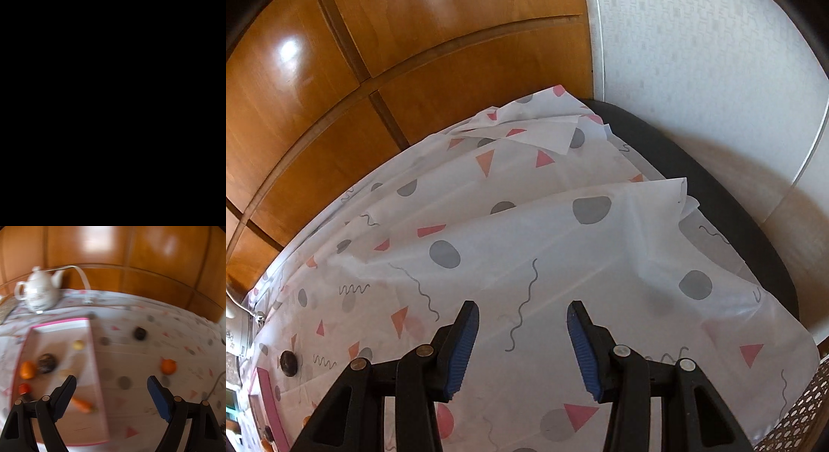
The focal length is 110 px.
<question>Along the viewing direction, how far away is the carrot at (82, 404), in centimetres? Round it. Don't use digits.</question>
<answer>fifteen centimetres</answer>
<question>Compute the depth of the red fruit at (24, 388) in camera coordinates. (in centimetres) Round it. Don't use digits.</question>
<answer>fourteen centimetres</answer>
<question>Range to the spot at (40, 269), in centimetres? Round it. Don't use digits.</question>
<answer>thirty-six centimetres</answer>
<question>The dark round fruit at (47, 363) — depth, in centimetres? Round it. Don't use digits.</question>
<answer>nineteen centimetres</answer>
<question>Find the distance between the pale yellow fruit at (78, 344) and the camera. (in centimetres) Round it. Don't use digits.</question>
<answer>twenty-three centimetres</answer>
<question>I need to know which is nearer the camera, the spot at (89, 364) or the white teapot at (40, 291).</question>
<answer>the spot at (89, 364)</answer>
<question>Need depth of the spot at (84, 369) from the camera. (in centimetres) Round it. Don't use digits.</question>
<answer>twenty-one centimetres</answer>
